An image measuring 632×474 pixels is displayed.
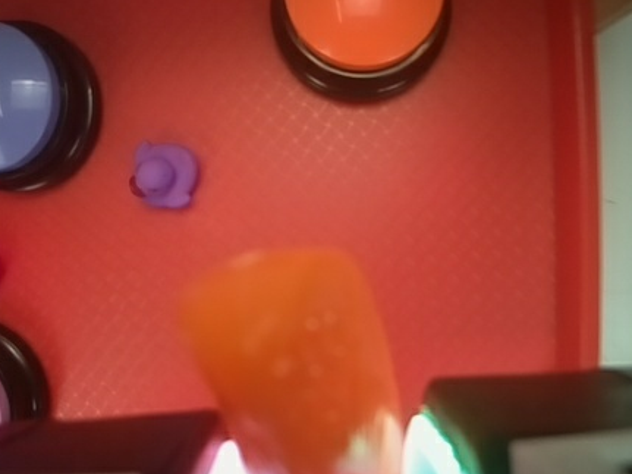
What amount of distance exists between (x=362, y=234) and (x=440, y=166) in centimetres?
5.3

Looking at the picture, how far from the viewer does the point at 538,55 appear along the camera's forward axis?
24.6cm

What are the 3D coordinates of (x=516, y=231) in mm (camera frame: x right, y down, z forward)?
(106, -4, 253)

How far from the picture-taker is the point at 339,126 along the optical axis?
250 mm

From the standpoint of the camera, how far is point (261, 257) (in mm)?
253

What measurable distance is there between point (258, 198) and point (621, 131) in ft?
0.649

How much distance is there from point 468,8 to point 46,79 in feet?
0.674

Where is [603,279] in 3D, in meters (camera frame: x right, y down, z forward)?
(0.161, 0.023, 0.261)

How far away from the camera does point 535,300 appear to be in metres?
0.255

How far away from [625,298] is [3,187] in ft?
1.120

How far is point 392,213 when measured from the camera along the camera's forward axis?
0.828ft

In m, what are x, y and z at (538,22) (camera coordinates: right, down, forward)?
(0.113, -0.110, 0.244)

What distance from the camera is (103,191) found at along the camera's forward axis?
0.255 meters

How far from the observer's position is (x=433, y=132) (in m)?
0.249

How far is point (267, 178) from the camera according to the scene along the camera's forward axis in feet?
0.828

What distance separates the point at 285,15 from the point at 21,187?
0.157 meters

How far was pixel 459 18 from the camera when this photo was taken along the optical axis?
9.63 inches

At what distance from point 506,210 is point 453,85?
0.228 ft
